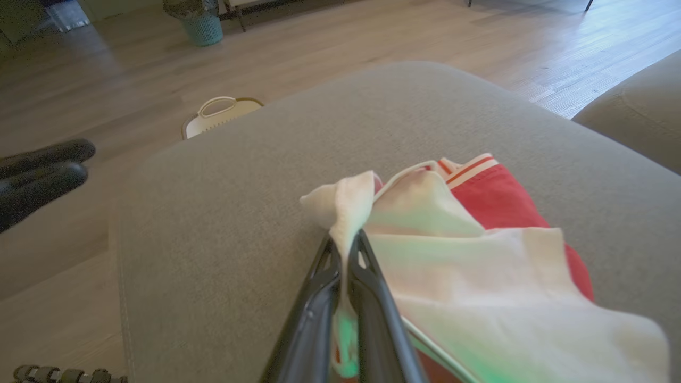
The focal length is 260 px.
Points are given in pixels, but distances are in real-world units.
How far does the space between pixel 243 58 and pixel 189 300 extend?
5.913 ft

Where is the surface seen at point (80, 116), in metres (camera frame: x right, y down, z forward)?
(-1.470, -0.547, 1.423)

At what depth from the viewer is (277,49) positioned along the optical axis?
1652mm

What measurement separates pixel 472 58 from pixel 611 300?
1.43m

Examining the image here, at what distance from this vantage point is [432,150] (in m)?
0.27

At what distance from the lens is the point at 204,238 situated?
0.25m

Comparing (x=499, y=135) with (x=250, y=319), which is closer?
(x=250, y=319)

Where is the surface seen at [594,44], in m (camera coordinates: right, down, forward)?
(1.240, -0.826, 1.213)

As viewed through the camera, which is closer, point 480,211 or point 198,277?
point 480,211

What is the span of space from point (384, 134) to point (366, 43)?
1.50 meters

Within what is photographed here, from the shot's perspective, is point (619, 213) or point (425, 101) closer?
point (619, 213)

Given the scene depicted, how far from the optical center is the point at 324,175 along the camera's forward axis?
0.27 metres

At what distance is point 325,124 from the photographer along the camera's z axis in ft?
1.11

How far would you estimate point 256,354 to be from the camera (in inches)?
6.98

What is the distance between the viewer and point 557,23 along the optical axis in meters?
1.42

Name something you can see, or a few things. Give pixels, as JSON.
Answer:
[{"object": "teal bin", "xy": [205, 26]}]

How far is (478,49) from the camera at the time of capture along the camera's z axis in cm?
130.1

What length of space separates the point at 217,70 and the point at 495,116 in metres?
1.72
